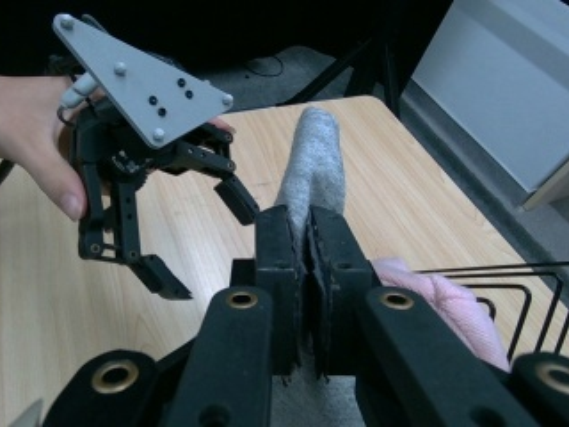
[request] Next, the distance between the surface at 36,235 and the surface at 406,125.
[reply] 1.59 m
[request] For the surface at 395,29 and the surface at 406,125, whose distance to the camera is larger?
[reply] the surface at 406,125
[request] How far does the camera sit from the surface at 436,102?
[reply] 1.69 m
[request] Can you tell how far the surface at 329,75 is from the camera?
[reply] 1.52 m
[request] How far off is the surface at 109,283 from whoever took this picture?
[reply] 0.39 m
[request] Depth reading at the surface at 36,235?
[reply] 0.40 m
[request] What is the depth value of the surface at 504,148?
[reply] 1.48 m
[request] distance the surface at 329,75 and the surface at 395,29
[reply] 0.28 m
